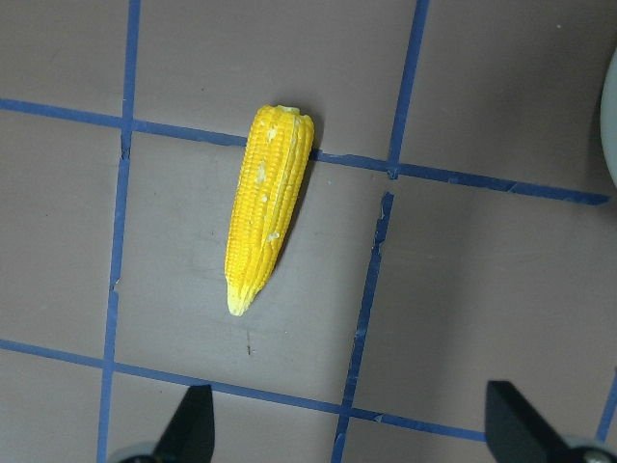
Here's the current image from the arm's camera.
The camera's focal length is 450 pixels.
Question: Measure longest side of the corn.
1) 0.062 metres
2) 0.036 metres
3) 0.107 metres
4) 0.185 metres
Answer: 4

Question: For this image, determine the depth of the corn.
1) 0.228 metres
2) 0.565 metres
3) 0.359 metres
Answer: 3

Question: How wide does the hand have to open to take the corn?
1) 0.018 metres
2) 0.081 metres
3) 0.049 metres
4) 0.029 metres
Answer: 3

